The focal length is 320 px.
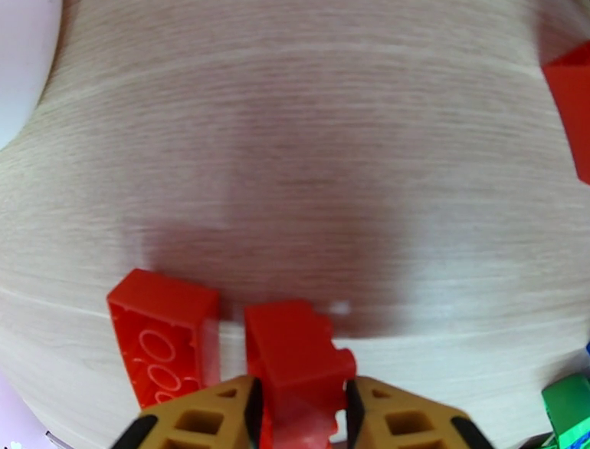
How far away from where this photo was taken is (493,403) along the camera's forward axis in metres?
0.109

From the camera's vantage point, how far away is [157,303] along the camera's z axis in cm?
8.5

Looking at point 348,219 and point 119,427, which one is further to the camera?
point 119,427

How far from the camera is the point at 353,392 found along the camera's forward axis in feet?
0.252

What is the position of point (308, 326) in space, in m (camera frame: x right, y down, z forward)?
(0.004, 0.029, 0.089)

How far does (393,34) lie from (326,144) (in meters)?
0.034

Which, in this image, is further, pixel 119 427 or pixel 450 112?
pixel 119 427

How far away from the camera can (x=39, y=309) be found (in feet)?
0.428

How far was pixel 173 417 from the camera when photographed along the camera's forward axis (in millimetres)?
62

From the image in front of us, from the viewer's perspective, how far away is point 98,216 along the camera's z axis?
9.8 cm

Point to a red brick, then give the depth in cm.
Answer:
[296, 350], 8.1 cm

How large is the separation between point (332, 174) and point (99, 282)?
100 millimetres

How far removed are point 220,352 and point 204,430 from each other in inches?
1.72

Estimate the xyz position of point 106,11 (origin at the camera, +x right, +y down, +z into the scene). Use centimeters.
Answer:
(-6.1, -6.8, 7.0)

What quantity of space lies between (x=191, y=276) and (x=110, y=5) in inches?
3.79

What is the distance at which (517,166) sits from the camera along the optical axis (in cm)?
7.3

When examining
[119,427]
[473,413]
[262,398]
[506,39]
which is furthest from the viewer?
[119,427]

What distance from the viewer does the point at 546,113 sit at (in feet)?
0.214
